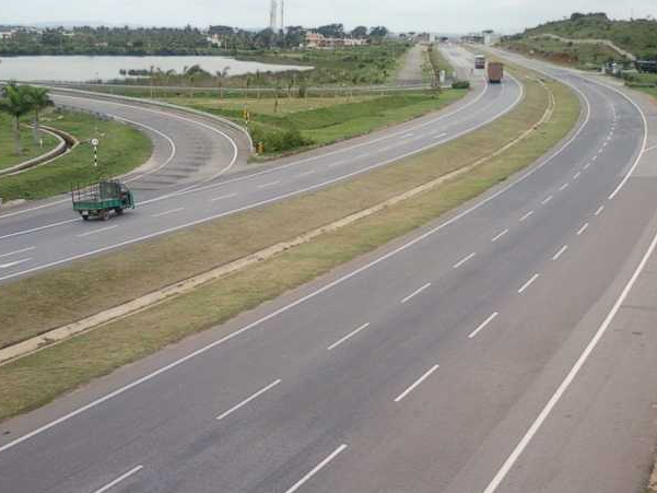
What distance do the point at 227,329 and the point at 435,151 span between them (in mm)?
40524

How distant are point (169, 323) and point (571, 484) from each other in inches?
568

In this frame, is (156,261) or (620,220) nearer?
(156,261)

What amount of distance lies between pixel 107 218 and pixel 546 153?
1486 inches

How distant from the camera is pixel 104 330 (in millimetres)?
24749

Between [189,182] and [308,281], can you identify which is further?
[189,182]

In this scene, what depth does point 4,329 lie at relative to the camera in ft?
81.3

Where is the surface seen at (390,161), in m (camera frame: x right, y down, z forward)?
(4.90, -6.71, 57.46)

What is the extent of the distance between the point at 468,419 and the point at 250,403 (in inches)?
218

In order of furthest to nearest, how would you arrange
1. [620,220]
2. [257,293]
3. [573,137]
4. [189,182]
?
[573,137] → [189,182] → [620,220] → [257,293]

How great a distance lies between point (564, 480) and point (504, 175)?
38.9m

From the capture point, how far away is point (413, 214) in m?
41.2

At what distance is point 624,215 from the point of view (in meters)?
39.9

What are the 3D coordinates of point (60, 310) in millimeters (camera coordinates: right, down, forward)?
(-9611, 2307, 26532)

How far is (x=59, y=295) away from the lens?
1085 inches

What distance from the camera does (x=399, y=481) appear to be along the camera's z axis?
15538 mm

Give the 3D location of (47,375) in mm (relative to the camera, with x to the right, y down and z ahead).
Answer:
(-8014, 3673, 21156)

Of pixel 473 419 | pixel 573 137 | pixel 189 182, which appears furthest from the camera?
pixel 573 137

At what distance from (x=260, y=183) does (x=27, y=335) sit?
1078 inches

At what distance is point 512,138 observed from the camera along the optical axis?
70854 mm

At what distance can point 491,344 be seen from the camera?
75.7 ft

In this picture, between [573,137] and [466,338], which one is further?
[573,137]

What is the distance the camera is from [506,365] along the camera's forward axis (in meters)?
21.5
